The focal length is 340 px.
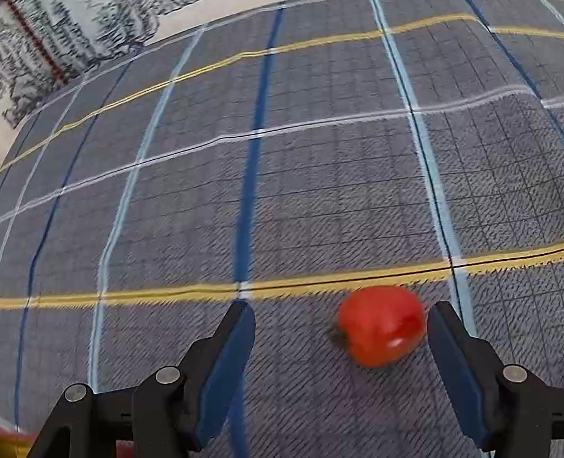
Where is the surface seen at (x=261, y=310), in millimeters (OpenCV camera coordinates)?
(-10, 38, 155)

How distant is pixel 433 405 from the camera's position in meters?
0.111

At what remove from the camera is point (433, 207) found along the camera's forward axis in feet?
0.501

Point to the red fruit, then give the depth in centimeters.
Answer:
[380,324], 10.5 centimeters

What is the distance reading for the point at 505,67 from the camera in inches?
7.07

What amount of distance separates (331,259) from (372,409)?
7.1cm

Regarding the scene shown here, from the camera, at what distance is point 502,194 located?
143mm

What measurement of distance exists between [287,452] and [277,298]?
0.231 ft

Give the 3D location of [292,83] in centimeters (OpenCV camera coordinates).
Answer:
(0.5, -10.7, 23.5)

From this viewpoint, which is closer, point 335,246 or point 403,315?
point 403,315

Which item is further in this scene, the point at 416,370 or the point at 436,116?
the point at 436,116

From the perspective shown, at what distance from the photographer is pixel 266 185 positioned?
191 millimetres

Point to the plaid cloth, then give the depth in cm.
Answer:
[345,188], 17.4 cm

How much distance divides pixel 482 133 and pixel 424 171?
0.047 meters

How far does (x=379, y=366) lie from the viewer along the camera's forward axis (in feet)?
0.413

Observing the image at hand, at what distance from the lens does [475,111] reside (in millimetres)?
173

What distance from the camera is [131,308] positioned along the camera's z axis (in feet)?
0.586

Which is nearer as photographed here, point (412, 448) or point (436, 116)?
point (412, 448)

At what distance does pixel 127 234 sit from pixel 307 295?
0.431ft
